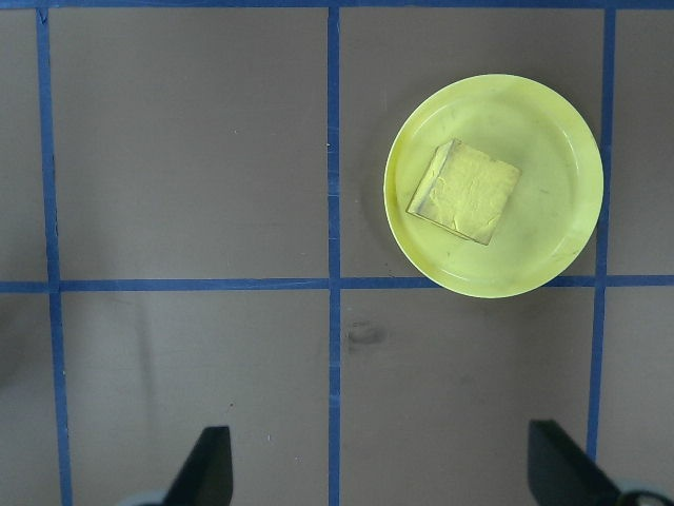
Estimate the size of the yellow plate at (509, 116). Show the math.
Real size ≈ 18.4 cm
Opposite edges: (493, 75), (493, 296)
Size in the image = 296 − 75 = 221 px
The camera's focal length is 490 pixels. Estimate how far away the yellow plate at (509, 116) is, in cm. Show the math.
Depth = focal length × real size ÷ size in the image = 490 × 18.4 ÷ 221 = 40.8 cm
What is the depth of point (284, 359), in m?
0.43
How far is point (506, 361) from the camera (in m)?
0.44
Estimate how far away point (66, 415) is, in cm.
43.5
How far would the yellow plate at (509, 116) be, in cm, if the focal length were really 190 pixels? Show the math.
Depth = focal length × real size ÷ size in the image = 190 × 18.4 ÷ 221 = 15.8 cm
